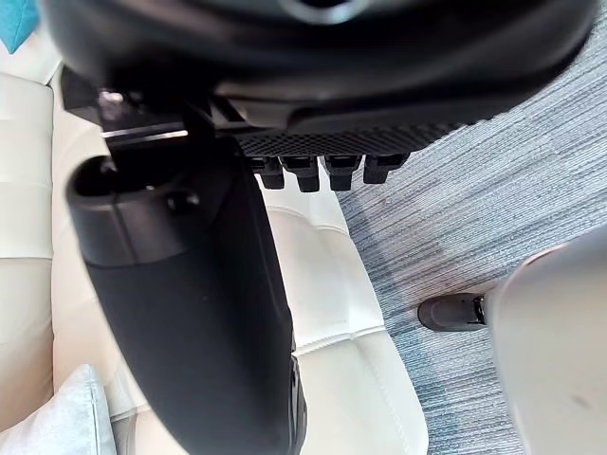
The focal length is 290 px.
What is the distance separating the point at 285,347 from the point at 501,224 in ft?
1.981

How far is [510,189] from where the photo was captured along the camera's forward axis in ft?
1.818

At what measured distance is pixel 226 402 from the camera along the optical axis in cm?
6.7

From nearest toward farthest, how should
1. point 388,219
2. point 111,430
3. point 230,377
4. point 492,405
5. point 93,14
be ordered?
point 93,14 → point 230,377 → point 111,430 → point 492,405 → point 388,219

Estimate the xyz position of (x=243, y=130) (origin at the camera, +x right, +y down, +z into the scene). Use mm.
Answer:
(-14, -20, 59)

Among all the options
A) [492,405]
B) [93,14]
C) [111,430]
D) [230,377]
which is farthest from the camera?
[492,405]

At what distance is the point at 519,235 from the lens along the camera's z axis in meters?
0.535

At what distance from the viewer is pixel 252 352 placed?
6.6 cm

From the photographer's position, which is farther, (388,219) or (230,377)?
(388,219)

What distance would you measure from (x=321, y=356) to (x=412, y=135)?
0.957 ft

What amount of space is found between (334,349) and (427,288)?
35.7cm

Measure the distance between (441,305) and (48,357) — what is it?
784 millimetres

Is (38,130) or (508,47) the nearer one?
(508,47)

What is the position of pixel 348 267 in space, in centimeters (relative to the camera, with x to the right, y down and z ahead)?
(6.0, 6.0, 45.0)

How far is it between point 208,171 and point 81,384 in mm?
440

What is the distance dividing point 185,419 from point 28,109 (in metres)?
1.077

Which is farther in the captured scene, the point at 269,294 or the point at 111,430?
the point at 111,430

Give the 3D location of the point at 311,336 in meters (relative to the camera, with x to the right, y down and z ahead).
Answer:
(0.001, 0.118, 0.316)

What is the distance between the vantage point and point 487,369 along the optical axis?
1.732 ft

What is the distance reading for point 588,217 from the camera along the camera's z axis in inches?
19.15

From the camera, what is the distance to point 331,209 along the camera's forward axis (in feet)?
1.676

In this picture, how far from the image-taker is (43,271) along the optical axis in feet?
2.064

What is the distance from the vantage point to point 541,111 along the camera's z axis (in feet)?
1.807
